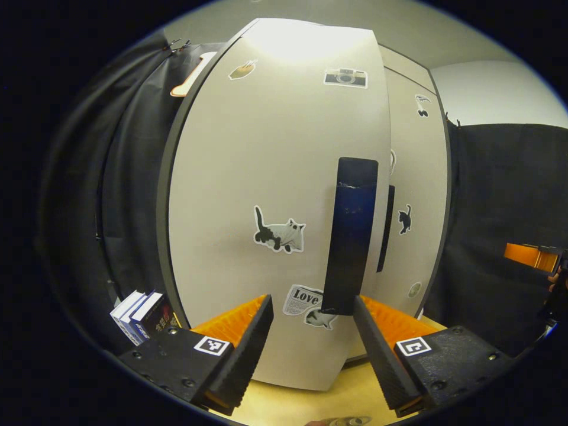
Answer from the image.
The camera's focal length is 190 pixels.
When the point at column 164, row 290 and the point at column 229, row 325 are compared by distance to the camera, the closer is the point at column 229, row 325.
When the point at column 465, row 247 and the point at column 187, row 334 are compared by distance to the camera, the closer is the point at column 187, row 334.
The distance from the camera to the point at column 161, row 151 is 18.3 inches.
